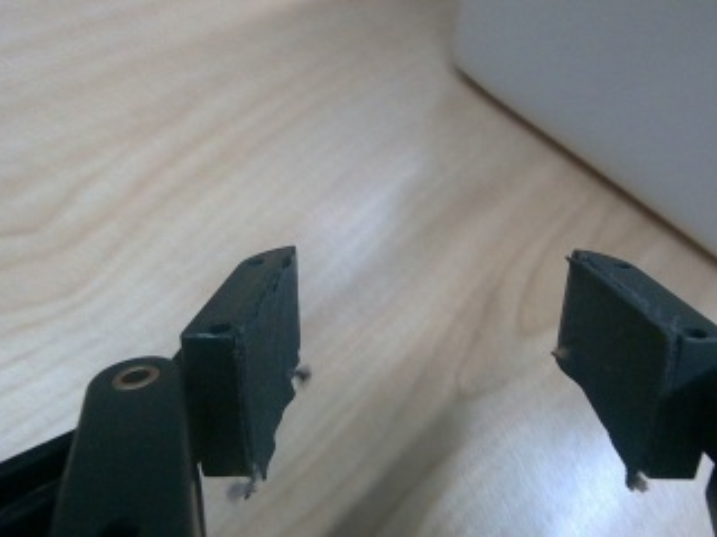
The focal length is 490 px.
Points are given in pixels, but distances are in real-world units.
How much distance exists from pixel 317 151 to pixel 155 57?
3.02 inches

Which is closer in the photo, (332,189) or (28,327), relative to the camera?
(28,327)

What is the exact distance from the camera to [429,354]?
0.135 meters

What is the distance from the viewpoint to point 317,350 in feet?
0.439

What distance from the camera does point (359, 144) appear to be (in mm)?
175

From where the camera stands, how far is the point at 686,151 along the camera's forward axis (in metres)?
0.139

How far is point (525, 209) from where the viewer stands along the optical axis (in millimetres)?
166

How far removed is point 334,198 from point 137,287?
2.56 inches

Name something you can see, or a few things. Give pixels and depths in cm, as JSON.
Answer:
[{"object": "box wall", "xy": [677, 115], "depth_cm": 13.5}]

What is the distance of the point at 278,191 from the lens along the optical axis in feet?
0.529

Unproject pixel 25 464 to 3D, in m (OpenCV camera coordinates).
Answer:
(-0.043, 0.025, 0.065)

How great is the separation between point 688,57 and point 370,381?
12.2 cm

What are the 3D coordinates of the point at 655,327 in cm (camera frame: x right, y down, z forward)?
(4.5, 0.9, 7.1)

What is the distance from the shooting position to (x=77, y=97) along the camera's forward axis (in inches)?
6.91

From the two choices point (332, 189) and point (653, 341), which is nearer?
point (653, 341)

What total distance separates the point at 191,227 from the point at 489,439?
0.347 feet

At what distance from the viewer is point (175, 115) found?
0.175 metres

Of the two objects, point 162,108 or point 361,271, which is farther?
point 162,108
